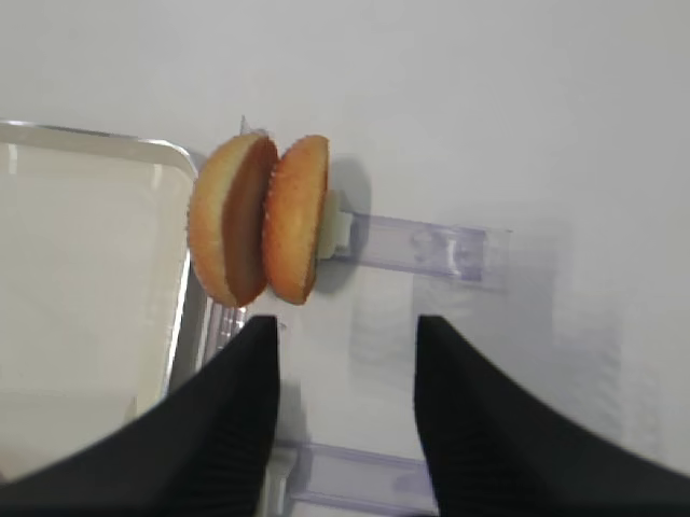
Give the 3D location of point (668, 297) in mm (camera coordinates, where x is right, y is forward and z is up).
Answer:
(204, 338, -36)

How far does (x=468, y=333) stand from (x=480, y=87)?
16.4 cm

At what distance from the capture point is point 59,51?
367 mm

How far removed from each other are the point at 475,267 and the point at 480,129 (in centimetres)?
9.3

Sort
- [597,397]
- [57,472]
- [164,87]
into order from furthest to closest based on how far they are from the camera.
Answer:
[164,87] > [597,397] > [57,472]

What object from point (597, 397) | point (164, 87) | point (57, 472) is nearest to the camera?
point (57, 472)

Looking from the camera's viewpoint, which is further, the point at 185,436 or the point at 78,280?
the point at 78,280

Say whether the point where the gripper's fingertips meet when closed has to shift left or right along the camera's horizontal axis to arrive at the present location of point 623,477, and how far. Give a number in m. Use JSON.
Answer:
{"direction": "right", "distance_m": 0.031}

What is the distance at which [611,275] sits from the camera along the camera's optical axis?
34.0cm

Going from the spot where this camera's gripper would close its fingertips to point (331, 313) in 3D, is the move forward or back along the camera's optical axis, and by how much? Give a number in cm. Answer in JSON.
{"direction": "forward", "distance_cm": 22.0}

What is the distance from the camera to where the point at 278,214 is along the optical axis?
25.5cm

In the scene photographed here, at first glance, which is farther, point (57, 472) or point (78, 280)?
point (78, 280)

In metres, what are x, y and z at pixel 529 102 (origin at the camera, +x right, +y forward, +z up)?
(0.122, 0.354, 0.093)

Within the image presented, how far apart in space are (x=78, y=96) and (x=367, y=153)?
0.202 meters

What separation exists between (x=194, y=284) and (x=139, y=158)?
9.3 centimetres

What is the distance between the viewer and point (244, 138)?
271 millimetres

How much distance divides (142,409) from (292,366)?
98mm

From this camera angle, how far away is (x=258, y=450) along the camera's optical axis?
10.0cm

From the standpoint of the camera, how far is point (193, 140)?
359 millimetres

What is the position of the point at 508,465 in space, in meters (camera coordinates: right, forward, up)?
(0.019, 0.063, -0.027)

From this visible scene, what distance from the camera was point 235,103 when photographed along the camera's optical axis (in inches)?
14.21

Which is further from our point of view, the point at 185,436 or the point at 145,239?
the point at 145,239

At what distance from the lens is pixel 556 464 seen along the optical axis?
63mm

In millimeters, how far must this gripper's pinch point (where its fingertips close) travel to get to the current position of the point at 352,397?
227

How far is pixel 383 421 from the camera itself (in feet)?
1.098

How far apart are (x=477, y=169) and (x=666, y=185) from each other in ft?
0.401

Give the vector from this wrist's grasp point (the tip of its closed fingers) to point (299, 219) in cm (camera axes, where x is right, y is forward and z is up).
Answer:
(-2.3, 12.8, 3.6)
